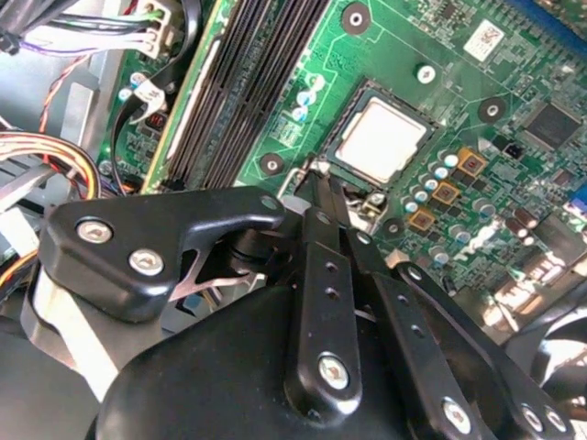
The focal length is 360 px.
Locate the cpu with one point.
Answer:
[384, 139]

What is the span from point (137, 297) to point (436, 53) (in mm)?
154

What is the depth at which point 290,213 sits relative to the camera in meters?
0.123

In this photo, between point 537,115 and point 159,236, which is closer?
point 159,236

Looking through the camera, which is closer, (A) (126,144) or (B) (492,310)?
(A) (126,144)

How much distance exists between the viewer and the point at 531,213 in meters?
0.195

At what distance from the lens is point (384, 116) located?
0.540 feet

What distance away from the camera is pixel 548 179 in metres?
0.185

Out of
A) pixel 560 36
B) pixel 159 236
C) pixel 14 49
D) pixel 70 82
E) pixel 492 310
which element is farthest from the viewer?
pixel 492 310

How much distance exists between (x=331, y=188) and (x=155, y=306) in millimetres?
97

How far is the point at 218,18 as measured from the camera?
124 millimetres

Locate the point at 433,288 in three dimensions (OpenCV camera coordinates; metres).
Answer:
(0.046, 0.023, 0.118)

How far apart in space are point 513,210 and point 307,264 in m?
0.157

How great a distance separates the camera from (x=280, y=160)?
0.606 feet

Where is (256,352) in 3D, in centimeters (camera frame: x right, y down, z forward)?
(-0.7, 2.5, 6.8)

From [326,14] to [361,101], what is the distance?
0.128 ft

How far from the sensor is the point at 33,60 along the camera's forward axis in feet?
0.567

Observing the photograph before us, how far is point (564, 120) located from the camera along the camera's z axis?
0.166 metres

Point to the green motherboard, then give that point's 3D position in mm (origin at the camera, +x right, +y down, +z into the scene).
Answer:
(431, 64), at (61, -68, 159)
